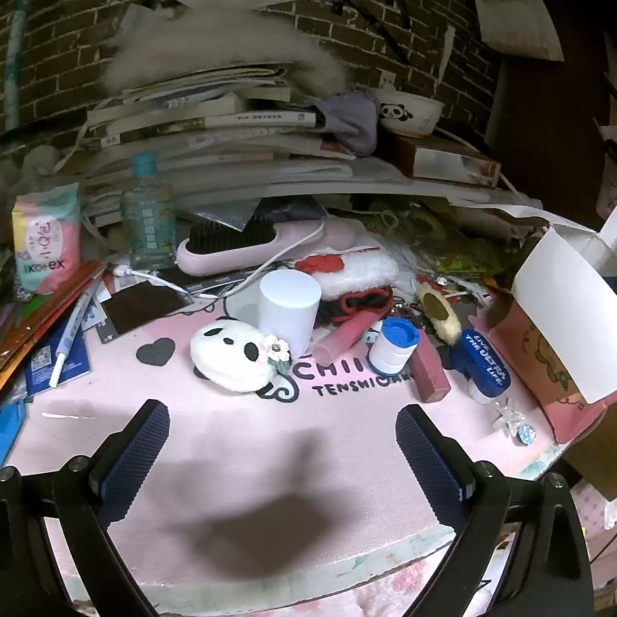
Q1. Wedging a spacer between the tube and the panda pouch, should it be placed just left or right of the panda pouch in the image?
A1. right

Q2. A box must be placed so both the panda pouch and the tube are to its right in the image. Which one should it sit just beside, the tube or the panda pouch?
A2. the panda pouch

